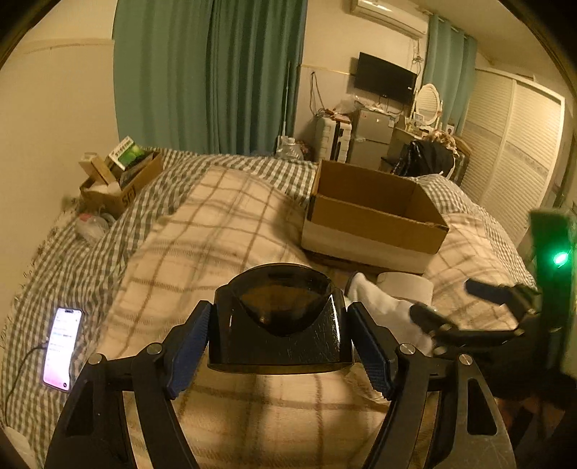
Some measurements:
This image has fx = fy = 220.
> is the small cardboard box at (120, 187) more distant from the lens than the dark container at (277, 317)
yes
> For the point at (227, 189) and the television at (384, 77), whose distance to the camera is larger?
the television at (384, 77)
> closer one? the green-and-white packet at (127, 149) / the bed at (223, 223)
the bed
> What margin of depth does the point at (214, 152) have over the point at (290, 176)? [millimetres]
~1714 mm
